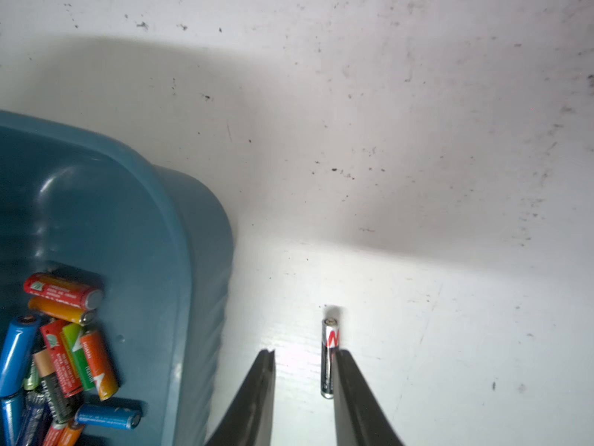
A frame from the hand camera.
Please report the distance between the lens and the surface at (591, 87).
121 millimeters
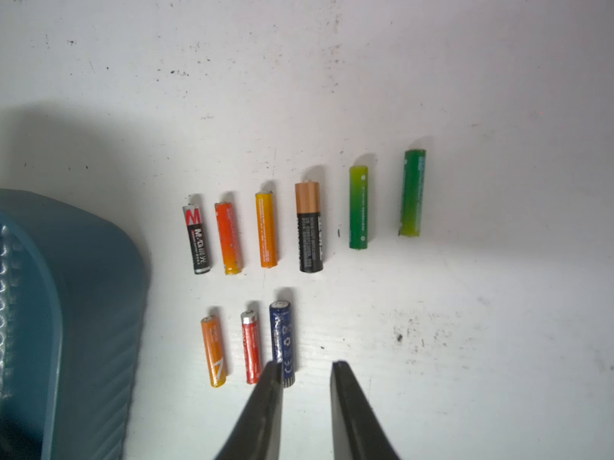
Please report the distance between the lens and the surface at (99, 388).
145 millimeters
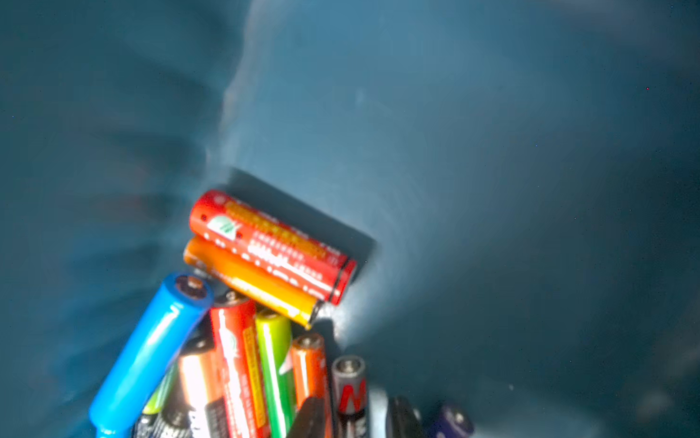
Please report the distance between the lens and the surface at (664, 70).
75 millimeters
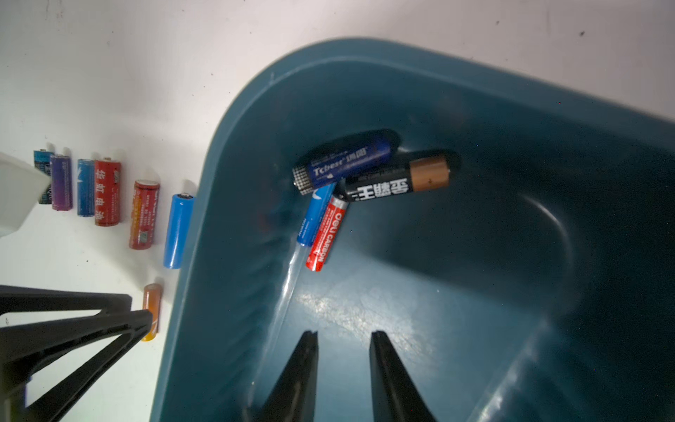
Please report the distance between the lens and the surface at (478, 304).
120 millimeters
